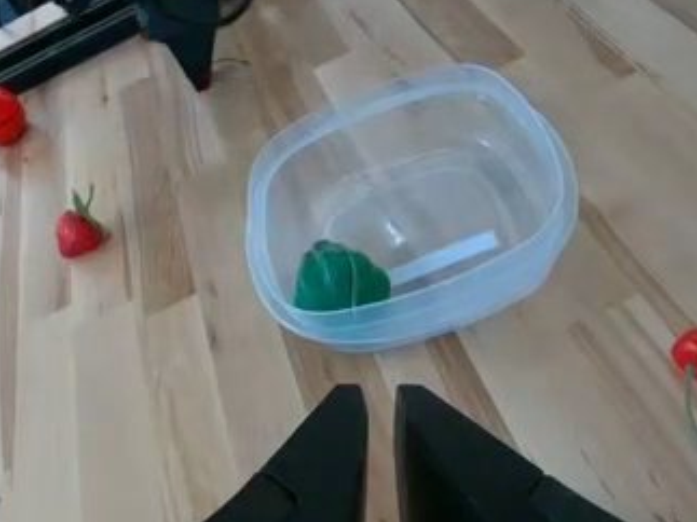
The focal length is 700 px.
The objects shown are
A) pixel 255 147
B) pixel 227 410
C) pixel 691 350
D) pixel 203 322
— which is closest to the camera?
pixel 691 350

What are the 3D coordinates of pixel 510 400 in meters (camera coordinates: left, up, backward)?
(-0.075, -0.065, -0.326)

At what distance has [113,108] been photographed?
61.8 centimetres

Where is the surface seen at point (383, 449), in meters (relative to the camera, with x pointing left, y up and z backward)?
(-0.016, -0.091, -0.332)

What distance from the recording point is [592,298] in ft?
1.136

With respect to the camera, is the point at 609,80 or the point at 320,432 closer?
the point at 320,432

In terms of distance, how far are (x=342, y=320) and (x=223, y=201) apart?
0.180 metres

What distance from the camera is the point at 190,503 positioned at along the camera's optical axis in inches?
13.51

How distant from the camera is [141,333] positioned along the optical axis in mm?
430

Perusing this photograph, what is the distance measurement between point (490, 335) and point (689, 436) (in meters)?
0.100

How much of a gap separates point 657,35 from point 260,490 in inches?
18.31

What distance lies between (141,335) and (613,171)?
293 millimetres

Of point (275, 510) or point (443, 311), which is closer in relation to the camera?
point (275, 510)

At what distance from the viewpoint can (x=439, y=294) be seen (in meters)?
0.334

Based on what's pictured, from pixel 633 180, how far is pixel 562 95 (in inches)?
3.41

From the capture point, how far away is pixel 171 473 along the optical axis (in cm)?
35.8

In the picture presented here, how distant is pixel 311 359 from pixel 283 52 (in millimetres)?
307

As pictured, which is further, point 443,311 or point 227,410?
point 227,410

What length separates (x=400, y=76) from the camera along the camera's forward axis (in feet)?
1.682

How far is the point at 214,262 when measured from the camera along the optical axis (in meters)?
0.451

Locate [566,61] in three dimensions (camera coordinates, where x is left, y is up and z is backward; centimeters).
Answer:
(-14.1, 12.9, -46.4)

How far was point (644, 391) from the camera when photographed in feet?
1.013

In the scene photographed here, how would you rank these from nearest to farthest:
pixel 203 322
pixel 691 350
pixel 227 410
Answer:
1. pixel 691 350
2. pixel 227 410
3. pixel 203 322
